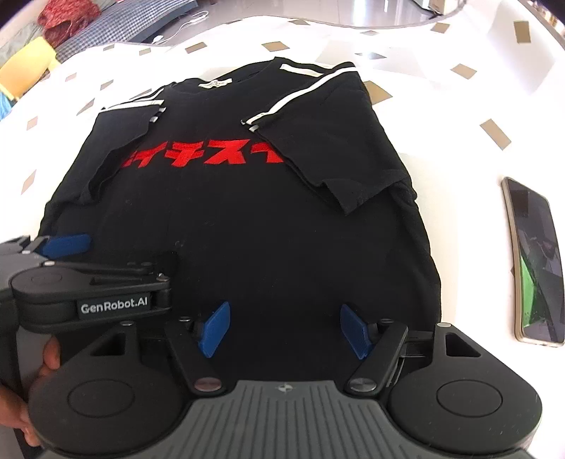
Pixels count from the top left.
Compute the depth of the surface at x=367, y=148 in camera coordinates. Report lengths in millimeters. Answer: 207
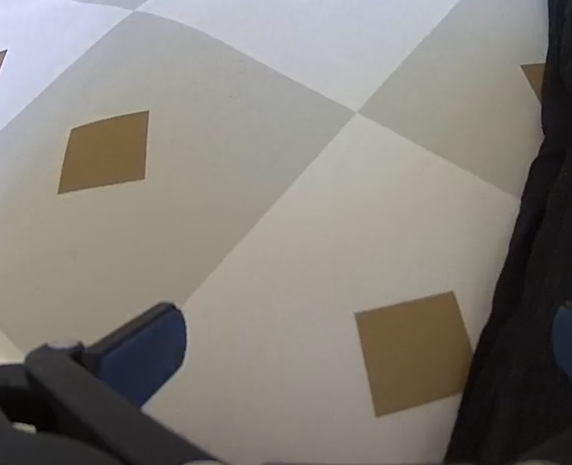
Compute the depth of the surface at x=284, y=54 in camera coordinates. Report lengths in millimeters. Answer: 307
